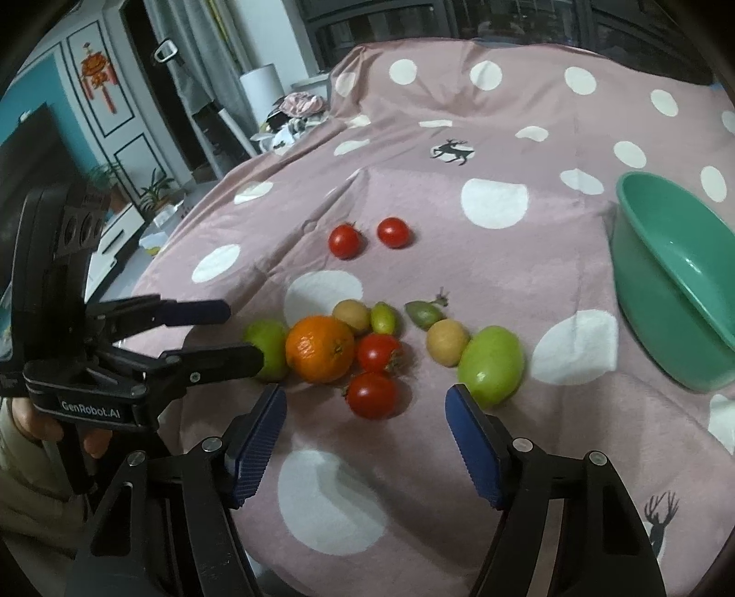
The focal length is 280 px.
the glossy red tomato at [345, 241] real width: 3 centimetres
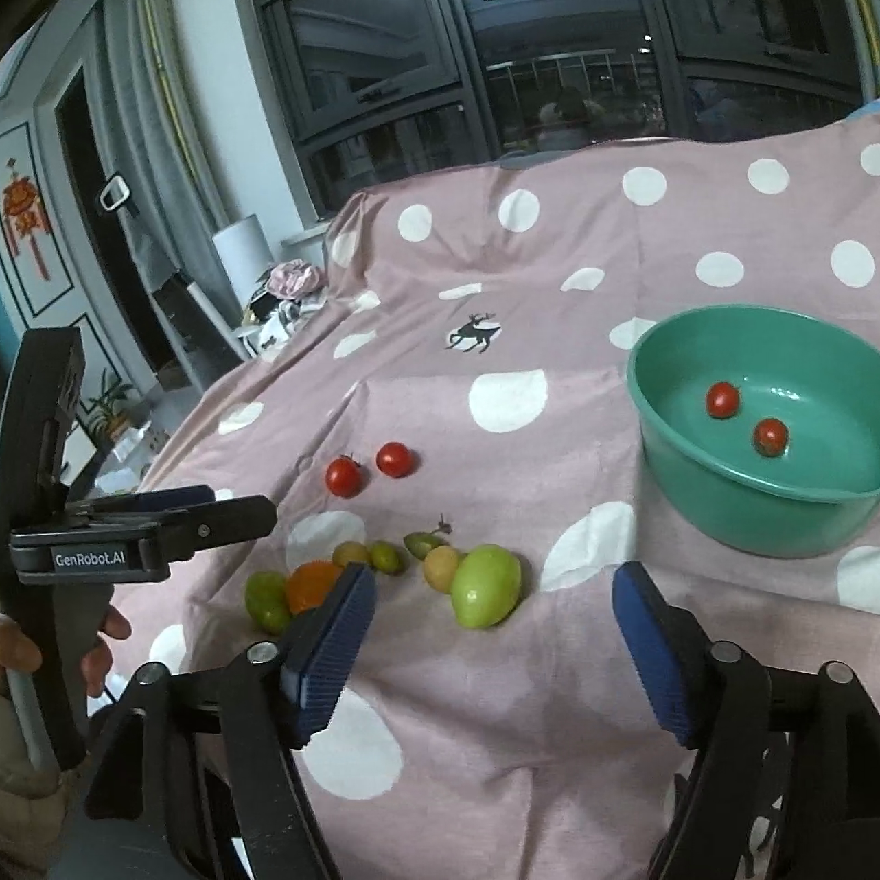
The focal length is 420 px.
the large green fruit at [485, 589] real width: 4 centimetres
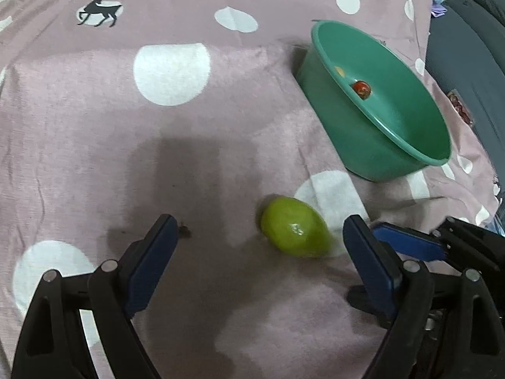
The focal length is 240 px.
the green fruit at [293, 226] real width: 3 centimetres
